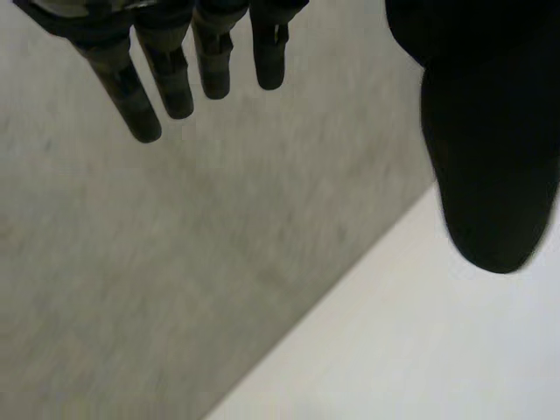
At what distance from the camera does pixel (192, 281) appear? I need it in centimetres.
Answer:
Looks like 57.5 cm.
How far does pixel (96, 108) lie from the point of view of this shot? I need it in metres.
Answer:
Around 0.559 m.
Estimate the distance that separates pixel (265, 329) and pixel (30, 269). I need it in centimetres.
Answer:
I'd say 37.6 cm.
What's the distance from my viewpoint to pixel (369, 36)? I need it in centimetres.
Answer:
86.1 cm.
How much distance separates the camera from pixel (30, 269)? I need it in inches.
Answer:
The depth is 19.0 in.
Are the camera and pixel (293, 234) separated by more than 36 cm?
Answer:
yep
